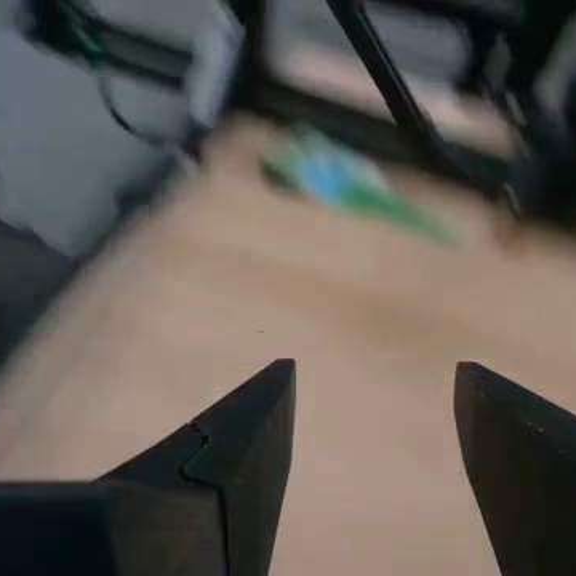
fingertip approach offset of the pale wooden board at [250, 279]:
5 inches
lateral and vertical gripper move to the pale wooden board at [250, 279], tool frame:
left: 2 inches and down: 1 inch
